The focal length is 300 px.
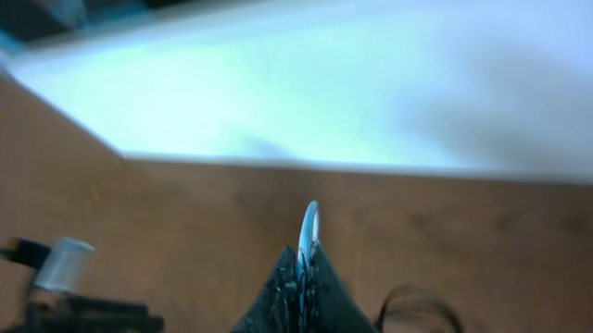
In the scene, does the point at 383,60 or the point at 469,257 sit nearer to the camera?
the point at 383,60

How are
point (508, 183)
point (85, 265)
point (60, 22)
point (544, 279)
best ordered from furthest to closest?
point (85, 265) → point (60, 22) → point (508, 183) → point (544, 279)

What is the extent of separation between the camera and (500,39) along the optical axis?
12.94 inches

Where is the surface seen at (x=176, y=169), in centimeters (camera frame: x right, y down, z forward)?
(-33.4, 1.3, 85.6)

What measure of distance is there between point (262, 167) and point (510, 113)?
0.51 m

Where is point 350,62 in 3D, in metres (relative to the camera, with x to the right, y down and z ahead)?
(0.078, -0.142, 0.413)

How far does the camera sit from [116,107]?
0.72 metres

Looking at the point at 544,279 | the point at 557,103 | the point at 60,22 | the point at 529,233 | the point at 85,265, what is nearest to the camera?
the point at 557,103

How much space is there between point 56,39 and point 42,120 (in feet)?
0.84

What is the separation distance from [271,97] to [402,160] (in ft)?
0.91

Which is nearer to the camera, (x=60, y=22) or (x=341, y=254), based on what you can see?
(x=341, y=254)

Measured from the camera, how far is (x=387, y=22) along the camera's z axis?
349 millimetres

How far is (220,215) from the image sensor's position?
0.71 meters

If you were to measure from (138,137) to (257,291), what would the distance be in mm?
547

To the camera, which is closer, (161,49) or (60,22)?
(161,49)

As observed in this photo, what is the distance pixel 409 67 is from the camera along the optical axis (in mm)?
394

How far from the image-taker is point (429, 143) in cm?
51.5

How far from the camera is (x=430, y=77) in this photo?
39.6cm

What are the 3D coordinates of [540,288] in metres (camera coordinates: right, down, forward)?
(0.357, 0.178, 0.431)

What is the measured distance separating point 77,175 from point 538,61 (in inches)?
42.25

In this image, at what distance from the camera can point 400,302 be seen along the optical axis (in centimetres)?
48.3

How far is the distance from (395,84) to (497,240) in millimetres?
305

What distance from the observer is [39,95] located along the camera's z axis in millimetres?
777
